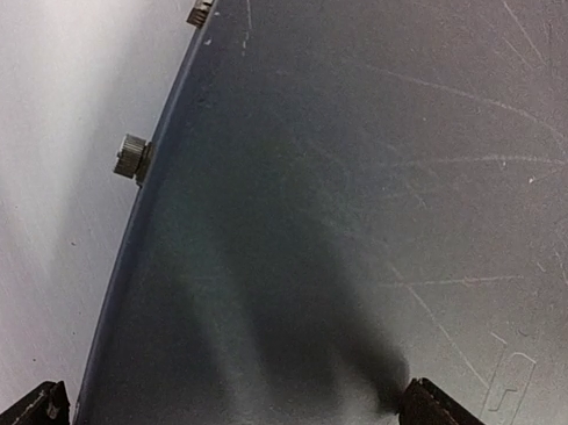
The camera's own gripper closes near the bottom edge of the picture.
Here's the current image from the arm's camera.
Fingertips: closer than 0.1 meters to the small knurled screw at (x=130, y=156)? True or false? True.
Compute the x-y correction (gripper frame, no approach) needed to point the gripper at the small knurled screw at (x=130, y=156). Left by 0.024 meters and up by 0.060 meters.
